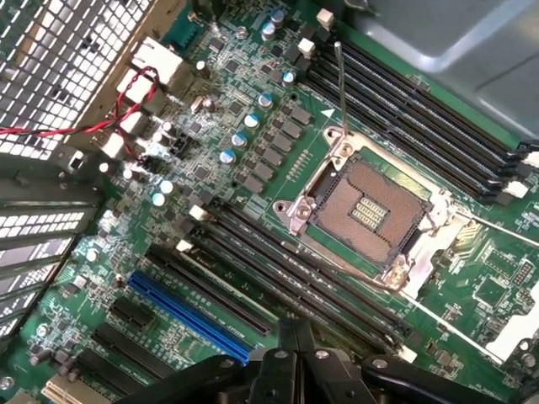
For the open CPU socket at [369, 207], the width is 6.0 cm.
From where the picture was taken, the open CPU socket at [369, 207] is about 20.8 cm away.
